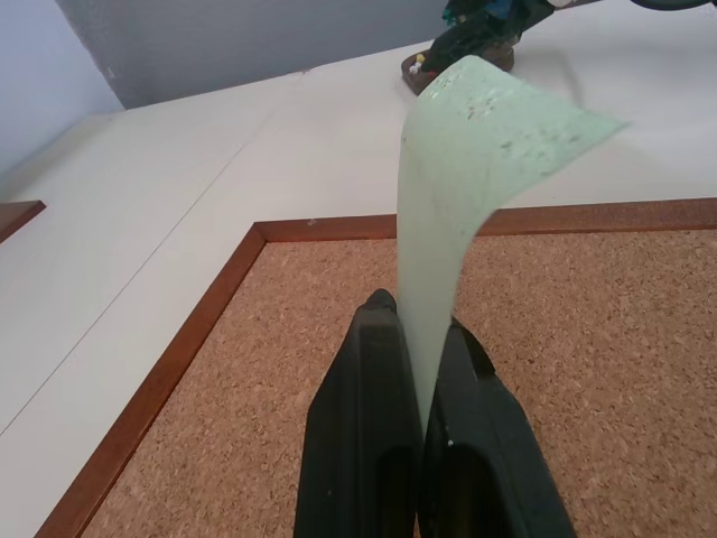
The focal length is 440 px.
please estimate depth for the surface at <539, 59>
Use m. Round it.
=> The camera is 0.35 meters from the surface at <539, 59>.
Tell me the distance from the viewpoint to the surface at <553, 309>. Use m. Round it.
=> Depth: 0.16 meters.
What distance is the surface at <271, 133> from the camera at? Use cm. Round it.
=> 42 centimeters or so.
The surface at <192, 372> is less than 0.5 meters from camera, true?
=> Yes
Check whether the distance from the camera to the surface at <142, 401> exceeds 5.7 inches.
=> Yes
